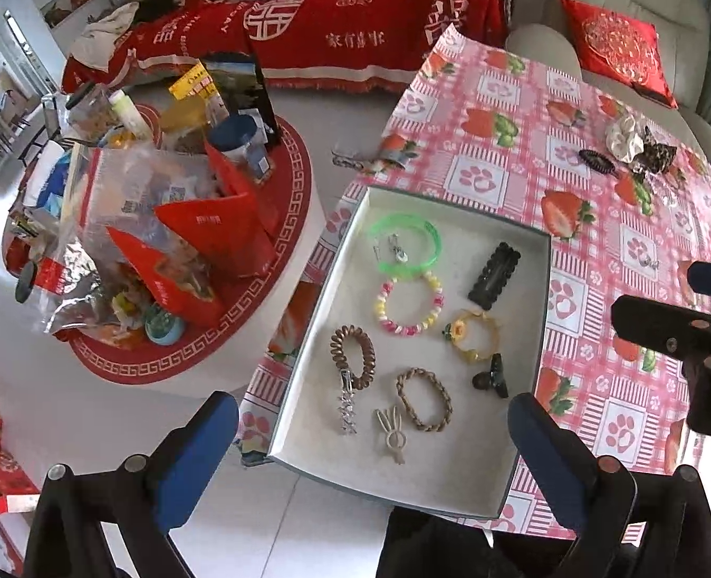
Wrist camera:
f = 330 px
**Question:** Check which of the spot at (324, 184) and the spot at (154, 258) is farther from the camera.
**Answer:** the spot at (324, 184)

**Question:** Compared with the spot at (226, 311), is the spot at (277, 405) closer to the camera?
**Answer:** yes

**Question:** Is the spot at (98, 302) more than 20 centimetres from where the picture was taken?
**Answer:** yes

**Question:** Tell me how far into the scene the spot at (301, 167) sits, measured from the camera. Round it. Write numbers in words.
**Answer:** sixty-seven centimetres

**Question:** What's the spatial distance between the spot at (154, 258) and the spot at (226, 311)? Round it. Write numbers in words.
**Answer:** seventeen centimetres

